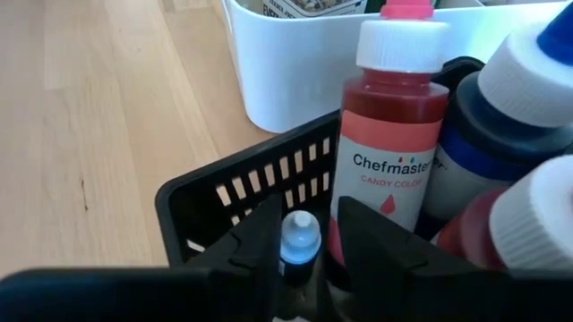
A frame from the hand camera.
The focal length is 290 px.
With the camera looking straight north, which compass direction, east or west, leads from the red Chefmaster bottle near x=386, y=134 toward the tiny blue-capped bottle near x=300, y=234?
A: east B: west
B: west

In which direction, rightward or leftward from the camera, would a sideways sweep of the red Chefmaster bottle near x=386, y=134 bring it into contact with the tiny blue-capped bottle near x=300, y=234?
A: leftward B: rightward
A: leftward

